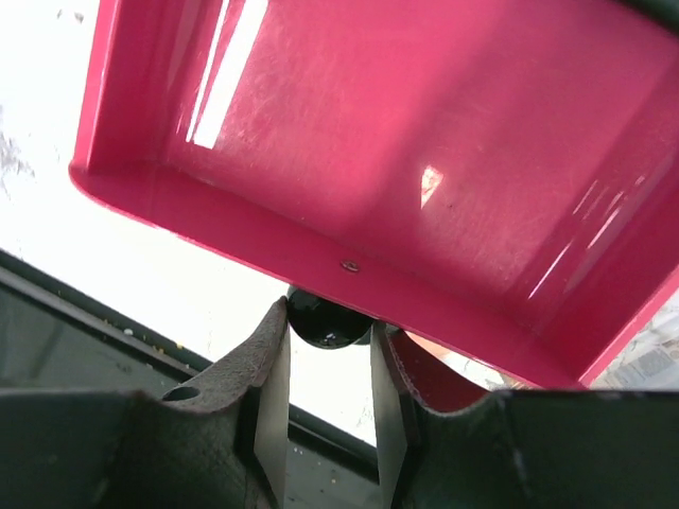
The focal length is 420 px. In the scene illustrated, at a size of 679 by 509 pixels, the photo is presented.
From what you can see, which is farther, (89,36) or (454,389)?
(89,36)

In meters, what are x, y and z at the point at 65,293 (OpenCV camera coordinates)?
(-0.216, 0.030, 0.326)

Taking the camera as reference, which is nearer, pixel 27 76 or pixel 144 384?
pixel 27 76

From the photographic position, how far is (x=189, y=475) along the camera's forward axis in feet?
0.098

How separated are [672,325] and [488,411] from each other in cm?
36.1

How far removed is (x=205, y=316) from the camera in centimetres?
32.5

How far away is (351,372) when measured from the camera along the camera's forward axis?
0.283ft

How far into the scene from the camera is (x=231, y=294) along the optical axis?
1.036ft

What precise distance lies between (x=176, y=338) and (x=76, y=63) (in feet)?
0.676

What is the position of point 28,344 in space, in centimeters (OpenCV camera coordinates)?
(-25.8, 7.4, 34.2)

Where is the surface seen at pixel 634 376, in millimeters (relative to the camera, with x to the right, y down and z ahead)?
(235, 96, 323)

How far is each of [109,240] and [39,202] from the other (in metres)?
0.055

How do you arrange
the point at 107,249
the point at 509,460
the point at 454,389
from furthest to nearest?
the point at 107,249
the point at 454,389
the point at 509,460

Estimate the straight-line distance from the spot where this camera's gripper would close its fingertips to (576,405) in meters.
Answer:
0.116

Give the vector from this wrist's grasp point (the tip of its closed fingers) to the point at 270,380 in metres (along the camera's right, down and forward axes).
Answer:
(-0.012, 0.004, -0.067)

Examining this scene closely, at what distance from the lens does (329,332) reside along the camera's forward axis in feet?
0.478

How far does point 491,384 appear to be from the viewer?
33.5 centimetres

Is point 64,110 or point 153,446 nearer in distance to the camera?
point 153,446

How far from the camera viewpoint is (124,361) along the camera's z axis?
1.137ft

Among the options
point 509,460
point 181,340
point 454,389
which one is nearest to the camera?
point 509,460

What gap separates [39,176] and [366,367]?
0.998 feet

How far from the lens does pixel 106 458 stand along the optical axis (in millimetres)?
31

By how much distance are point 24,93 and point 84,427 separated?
32.1cm

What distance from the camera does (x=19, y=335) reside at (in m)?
0.340

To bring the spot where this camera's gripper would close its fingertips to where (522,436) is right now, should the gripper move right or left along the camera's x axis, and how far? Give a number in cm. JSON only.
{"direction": "right", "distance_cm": 1.6}

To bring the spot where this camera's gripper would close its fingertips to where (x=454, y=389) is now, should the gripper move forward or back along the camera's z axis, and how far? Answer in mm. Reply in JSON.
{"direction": "back", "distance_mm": 68}
